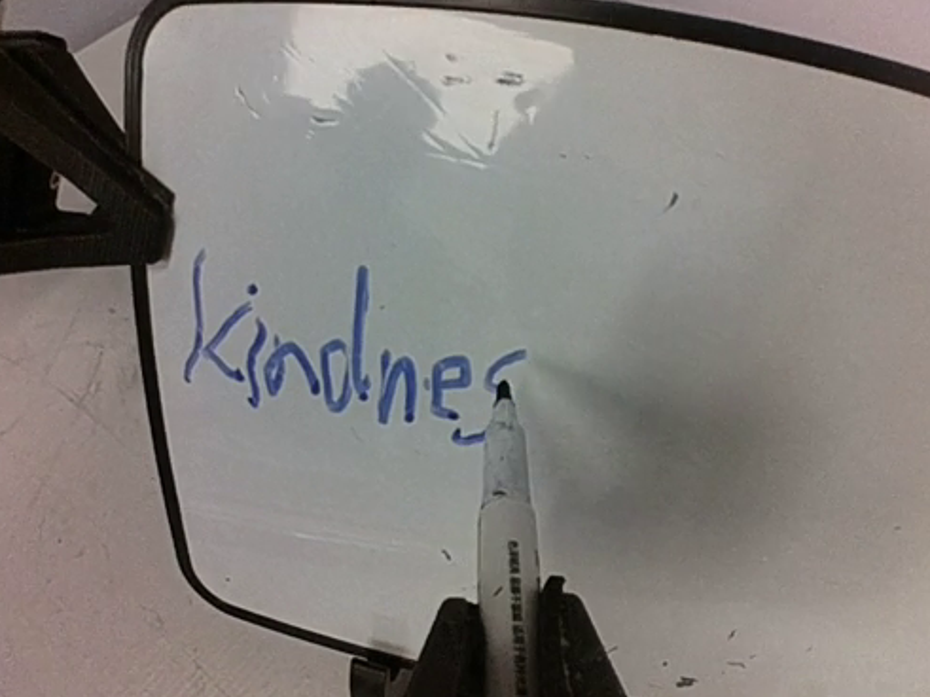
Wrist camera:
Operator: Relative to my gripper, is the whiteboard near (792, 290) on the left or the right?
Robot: Right, I think.
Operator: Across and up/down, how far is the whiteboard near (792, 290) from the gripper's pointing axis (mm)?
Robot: Move 61 mm right and 29 mm up.
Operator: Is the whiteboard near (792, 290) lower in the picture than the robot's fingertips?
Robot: No.
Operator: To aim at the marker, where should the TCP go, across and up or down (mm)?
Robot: Roughly 2 mm left and 10 mm up.
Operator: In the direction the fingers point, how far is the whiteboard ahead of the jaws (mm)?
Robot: The whiteboard is 61 mm ahead.
